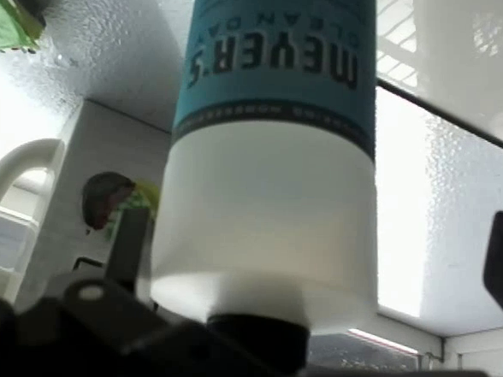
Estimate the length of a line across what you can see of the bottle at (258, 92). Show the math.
Real span ~ 5.5 cm
Endpoints: (180, 92), (374, 92)
Span in the image = 374 - 180 = 194 px
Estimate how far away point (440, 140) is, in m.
0.385
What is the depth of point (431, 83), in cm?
34.5
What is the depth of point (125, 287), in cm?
12.4
